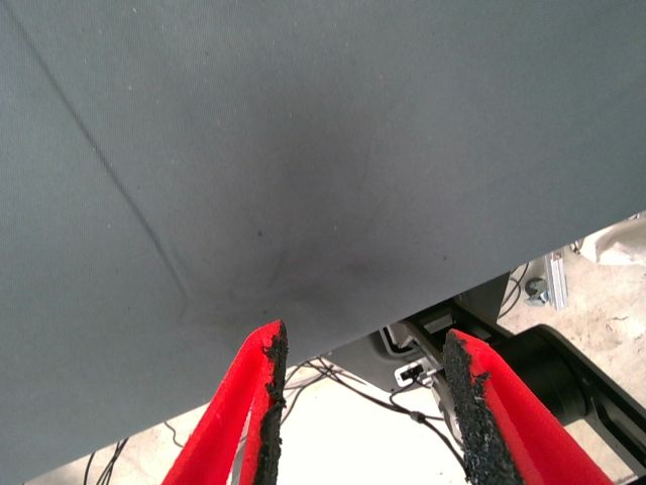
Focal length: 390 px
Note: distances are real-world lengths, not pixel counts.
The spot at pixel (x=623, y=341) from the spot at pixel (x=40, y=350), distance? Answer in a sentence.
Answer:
A straight line from the spot at pixel (x=623, y=341) to the spot at pixel (x=40, y=350) would be 1817 millimeters long.
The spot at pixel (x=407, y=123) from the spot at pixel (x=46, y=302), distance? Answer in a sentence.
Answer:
A straight line from the spot at pixel (x=407, y=123) to the spot at pixel (x=46, y=302) would be 194 millimeters long.
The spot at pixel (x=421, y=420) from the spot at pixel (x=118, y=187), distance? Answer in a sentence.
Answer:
A straight line from the spot at pixel (x=421, y=420) to the spot at pixel (x=118, y=187) would be 721 millimeters long.
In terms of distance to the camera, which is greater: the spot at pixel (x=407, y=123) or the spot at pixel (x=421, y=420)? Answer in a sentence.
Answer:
Of the spot at pixel (x=407, y=123) and the spot at pixel (x=421, y=420), the more remote from the camera is the spot at pixel (x=421, y=420).
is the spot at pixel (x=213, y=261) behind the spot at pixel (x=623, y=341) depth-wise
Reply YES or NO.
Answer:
NO
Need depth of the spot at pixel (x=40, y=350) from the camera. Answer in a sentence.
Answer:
The camera is separated from the spot at pixel (x=40, y=350) by 194 millimeters.
